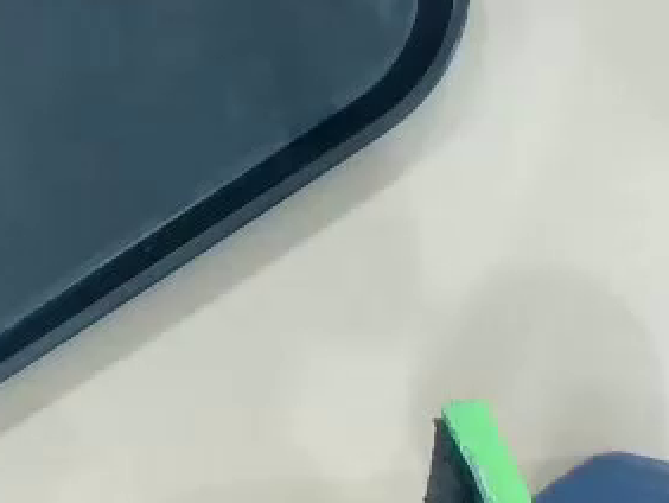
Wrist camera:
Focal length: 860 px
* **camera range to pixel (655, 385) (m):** 0.260
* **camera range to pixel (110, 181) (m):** 0.248
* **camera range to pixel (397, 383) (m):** 0.255
